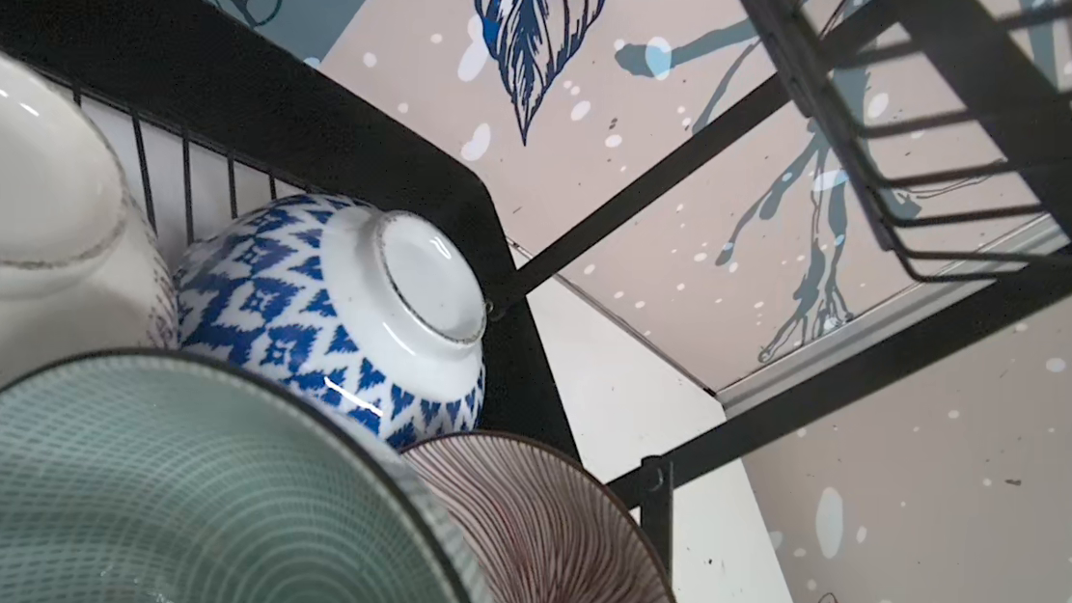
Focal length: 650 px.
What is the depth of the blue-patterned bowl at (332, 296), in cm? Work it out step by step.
Physical span ≈ 9.5 cm
Opposite edges: (206, 240), (483, 367)
Span in pixels = √((483 − 206)² + (367 − 240)²) = 305 px
Depth = focal length × physical span / span in pixels = 650 × 9.5 / 305 = 20.2 cm
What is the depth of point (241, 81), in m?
0.23
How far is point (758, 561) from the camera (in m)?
0.57
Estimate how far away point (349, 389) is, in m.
0.18
